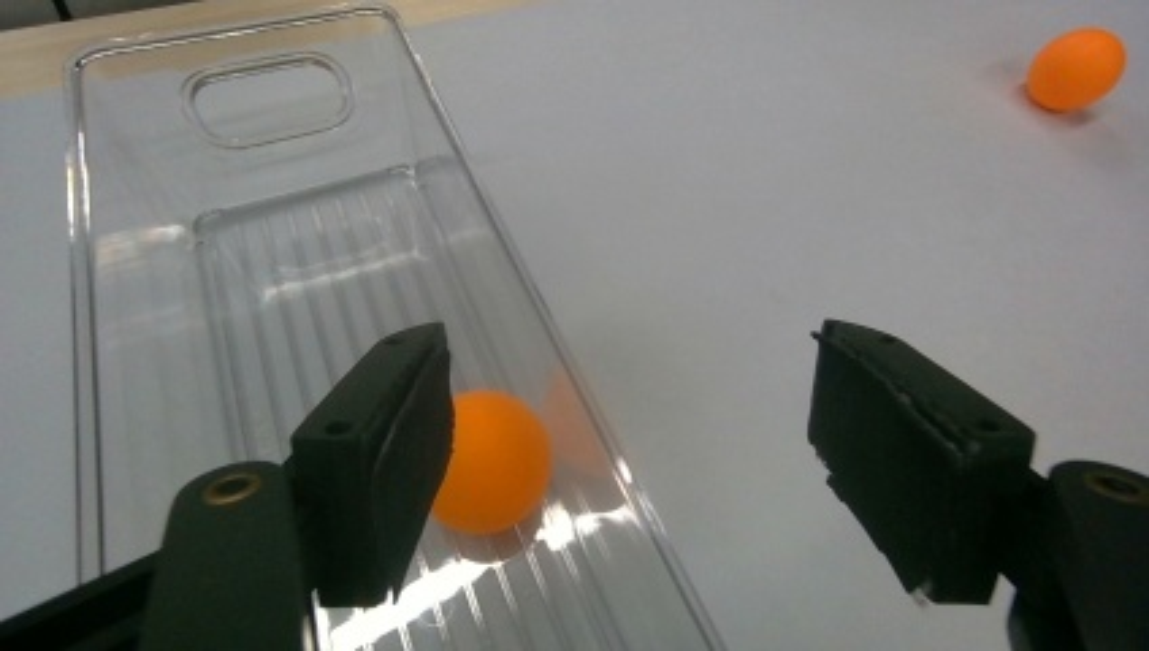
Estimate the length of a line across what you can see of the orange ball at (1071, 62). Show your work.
Real size: about 3.7 cm
Edges: (1060, 39), (1092, 102)
Size in pixels = sqrt((1092 - 1060)^2 + (102 - 39)^2) = 71 px
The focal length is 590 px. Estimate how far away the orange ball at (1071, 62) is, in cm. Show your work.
Distance from the camera = focal length * real size / size in pixels = 590 * 3.7 / 71 = 30.7 cm
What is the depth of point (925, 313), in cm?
24.4
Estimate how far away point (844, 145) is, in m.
0.30
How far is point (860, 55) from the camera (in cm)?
34.0
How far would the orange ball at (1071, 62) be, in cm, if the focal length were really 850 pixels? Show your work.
Distance from the camera = focal length * real size / size in pixels = 850 * 3.7 / 71 = 44.3 cm
